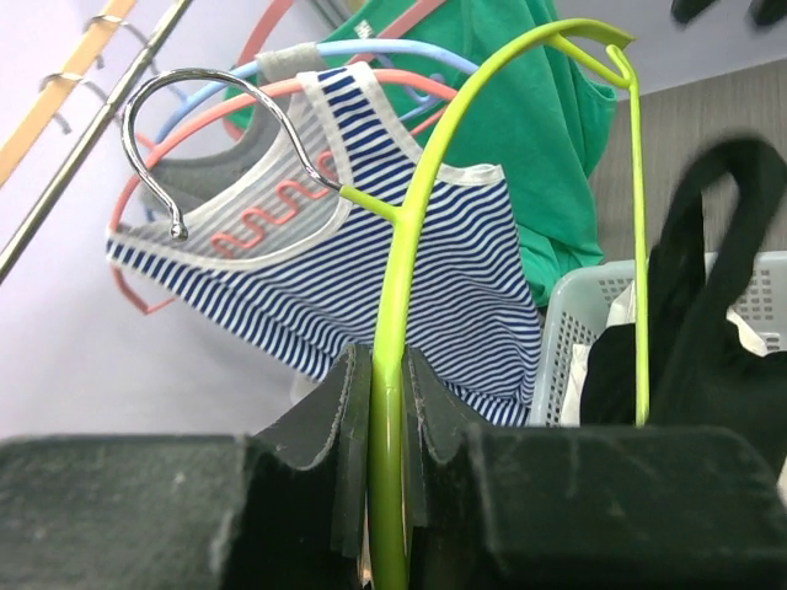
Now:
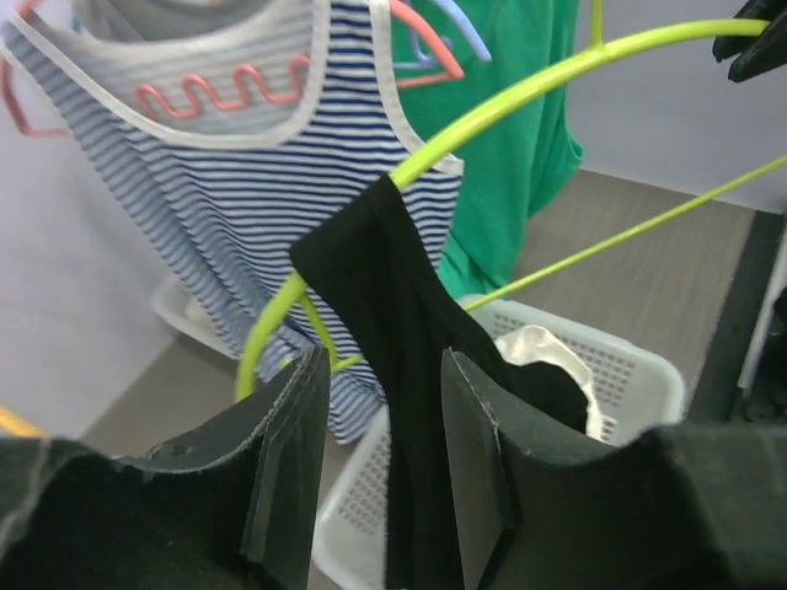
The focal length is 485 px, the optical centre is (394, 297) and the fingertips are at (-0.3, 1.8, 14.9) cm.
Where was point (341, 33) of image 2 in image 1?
[346, 119]
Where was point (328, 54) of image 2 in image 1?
[344, 141]
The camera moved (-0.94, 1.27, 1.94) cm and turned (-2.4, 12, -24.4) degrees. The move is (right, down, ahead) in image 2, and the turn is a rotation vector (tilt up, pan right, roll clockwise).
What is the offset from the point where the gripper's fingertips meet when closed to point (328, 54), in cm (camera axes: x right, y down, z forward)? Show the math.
In image 1: (344, 141)
Lens distortion: small
Without the rotation = (344, 141) rotated by (2.4, -12, 24.4) degrees = (317, 85)
Disparity in y = 85 - 54 = 31 px
Pixels from centre = 85 - 297 = -212 px
Depth = (focal length · move down - pixels from centre · move ahead) / disparity = (485 · 1.27 - (-212) · 1.94) / 31 = (615.95 - (-411.28)) / 31 = 1027.23 / 31 = 33.1 cm
Right of the camera ≈ -4.5 cm
Down from the camera ≈ -16.7 cm
From the fingertips = (right, down, depth) - fingertips = (-4.5, -16.7, 33.1) - (-0.3, 1.8, 14.9) = (-4.2, -18.5, 18.2) cm
Between the fingers? no
